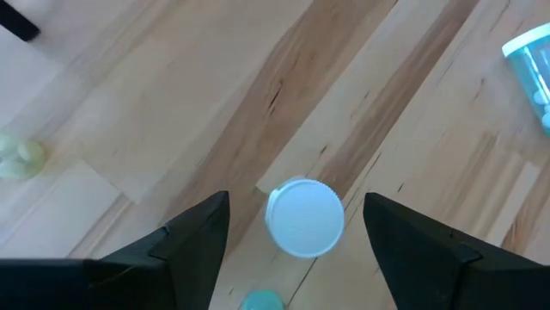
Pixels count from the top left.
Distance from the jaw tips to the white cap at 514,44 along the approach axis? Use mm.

82 mm

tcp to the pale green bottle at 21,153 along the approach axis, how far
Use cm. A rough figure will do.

4 cm

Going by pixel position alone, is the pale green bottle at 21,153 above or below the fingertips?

above

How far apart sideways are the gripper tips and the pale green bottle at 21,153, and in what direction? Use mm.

left by 146 mm

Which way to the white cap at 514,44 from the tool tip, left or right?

right

